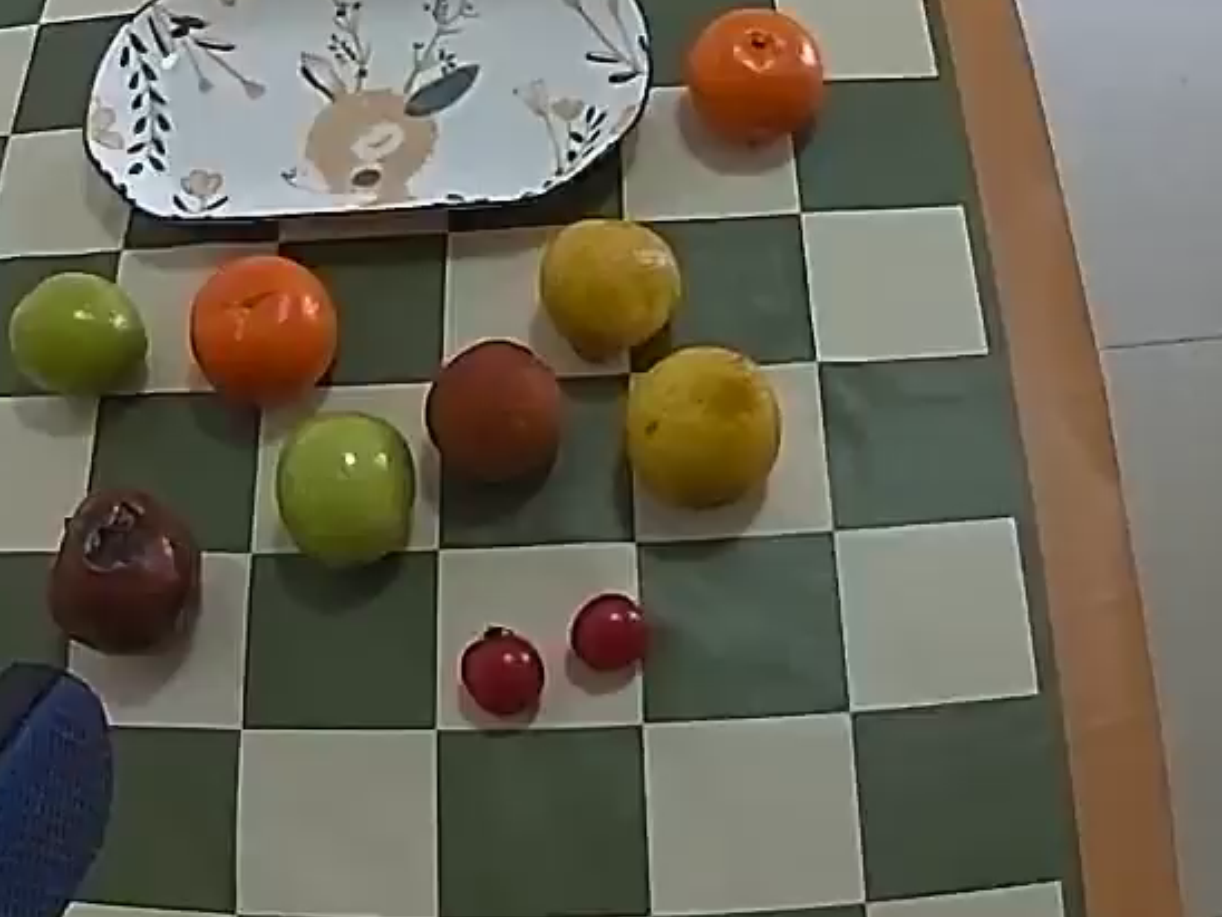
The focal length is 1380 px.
Input: Someone mistakenly called the smaller of these two the bigger one. Which did they call bigger, the plate at (x=435, y=70) or the green apple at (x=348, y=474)?
Output: The green apple
Input: Reading the picture like a line of English text, which of the brownish-red fruit at (x=125, y=574) or the green apple would you reach last?
Output: The green apple
Input: To shove the green apple toward the middle of the image, which side of it do you press on, right or left?
Output: Left
Input: Sweeping upward from the bottom border of the picture, would the orange at (x=262, y=322) be reached before the brownish-red fruit at (x=125, y=574)?
Output: No
Input: If a short strip of tape had to go all the way around its width, which is it more likely to reach around, the orange at (x=262, y=322) or the plate at (x=435, y=70)?
Output: The orange
